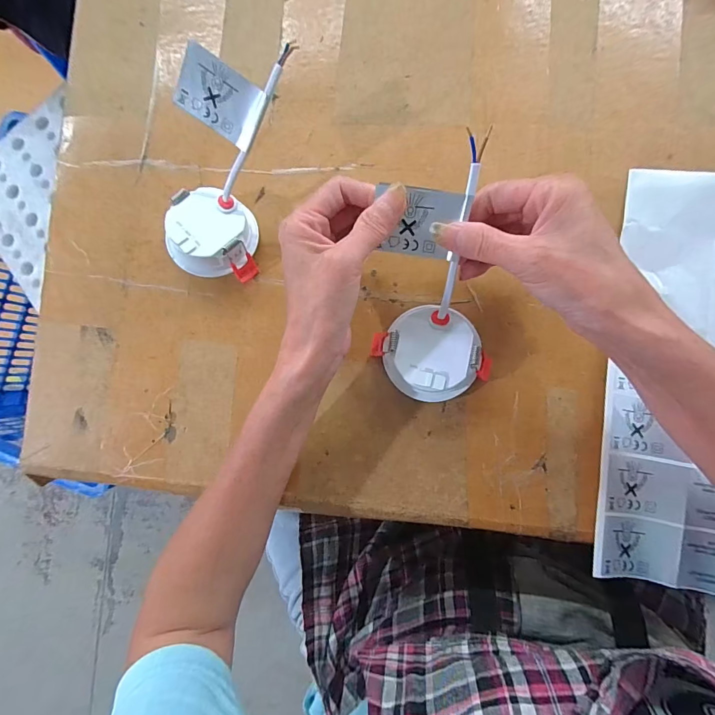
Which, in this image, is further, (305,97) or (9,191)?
(9,191)

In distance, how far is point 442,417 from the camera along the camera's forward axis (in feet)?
0.99

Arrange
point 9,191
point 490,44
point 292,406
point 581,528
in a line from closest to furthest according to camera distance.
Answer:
point 292,406 → point 581,528 → point 490,44 → point 9,191

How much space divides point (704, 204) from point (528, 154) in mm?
129

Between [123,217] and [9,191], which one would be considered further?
[9,191]

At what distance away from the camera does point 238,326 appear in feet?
1.08

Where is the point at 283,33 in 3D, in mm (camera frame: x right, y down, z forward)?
(-63, -277, 336)

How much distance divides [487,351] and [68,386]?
0.35m

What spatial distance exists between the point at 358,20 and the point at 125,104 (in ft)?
0.70

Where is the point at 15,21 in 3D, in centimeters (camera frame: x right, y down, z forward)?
(-53.8, -52.9, 61.7)

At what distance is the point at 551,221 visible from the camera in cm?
21.5

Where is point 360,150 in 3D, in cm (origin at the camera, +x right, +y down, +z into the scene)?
(0.2, -17.1, 32.5)

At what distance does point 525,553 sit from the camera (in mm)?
393

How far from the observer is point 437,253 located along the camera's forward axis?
25.1cm

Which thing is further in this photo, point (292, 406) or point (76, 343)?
point (76, 343)

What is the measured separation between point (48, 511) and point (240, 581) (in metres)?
1.33

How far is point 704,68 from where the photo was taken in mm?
293

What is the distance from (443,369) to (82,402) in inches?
11.87

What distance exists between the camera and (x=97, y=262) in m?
0.34

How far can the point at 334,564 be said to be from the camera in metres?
0.42

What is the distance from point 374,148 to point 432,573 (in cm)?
38.6

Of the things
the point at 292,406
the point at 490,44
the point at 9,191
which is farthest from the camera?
the point at 9,191

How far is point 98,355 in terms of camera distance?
0.34 m
